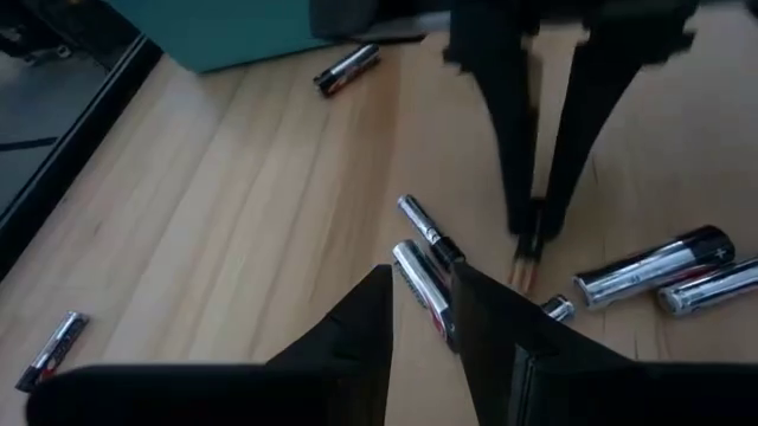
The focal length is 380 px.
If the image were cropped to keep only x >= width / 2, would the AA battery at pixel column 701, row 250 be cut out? No.
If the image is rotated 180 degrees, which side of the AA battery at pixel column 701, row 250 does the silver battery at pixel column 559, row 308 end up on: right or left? Right.
